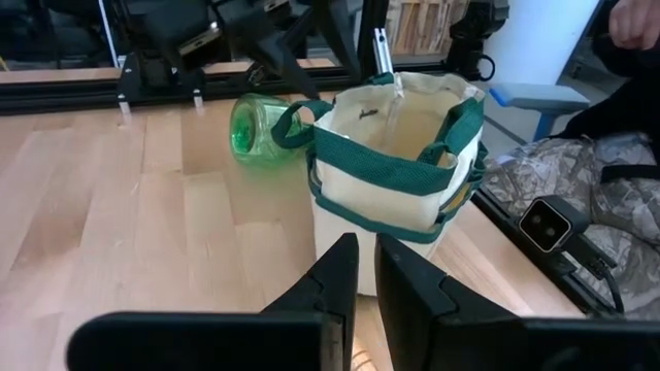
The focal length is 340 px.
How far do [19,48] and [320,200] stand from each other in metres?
3.319

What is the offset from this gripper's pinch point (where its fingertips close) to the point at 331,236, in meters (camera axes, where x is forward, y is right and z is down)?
(0.137, -0.011, 0.016)

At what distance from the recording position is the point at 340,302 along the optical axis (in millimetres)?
62

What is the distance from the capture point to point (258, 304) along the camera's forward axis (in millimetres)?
281

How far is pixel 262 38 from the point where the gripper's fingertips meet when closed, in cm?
19.2

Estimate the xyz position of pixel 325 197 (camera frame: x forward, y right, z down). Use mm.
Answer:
(228, -5, 6)

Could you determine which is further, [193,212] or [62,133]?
[62,133]

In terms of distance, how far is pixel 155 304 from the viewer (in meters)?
0.272

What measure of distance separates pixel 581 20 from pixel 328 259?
3.324m

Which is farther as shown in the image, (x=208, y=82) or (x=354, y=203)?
(x=208, y=82)

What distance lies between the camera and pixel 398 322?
0.079 m

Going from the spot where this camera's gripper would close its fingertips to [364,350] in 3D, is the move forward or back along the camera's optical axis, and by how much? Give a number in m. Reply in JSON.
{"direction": "forward", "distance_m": 0.146}

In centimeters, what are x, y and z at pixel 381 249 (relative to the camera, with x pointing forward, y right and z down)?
(9.3, 1.3, 1.7)

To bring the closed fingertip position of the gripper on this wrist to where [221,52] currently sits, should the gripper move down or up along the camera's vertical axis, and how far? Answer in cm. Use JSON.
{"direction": "up", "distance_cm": 12.0}

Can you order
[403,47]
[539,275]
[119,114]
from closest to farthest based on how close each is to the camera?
[539,275] < [119,114] < [403,47]

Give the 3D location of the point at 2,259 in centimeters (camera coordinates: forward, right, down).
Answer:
(29.2, -29.2, 6.2)

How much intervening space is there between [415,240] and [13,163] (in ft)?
1.553

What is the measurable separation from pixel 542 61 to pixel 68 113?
3.239 meters

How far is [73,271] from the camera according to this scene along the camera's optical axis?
11.39 inches

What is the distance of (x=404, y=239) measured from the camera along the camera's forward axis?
0.223 m

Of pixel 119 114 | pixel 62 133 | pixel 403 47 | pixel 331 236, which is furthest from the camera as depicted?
pixel 403 47

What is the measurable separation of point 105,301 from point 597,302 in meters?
0.433

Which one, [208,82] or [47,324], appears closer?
[47,324]

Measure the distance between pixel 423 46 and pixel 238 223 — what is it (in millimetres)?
3752

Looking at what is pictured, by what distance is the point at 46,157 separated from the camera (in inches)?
16.19

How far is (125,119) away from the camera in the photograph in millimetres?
500

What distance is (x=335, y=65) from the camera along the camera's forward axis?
2.333ft
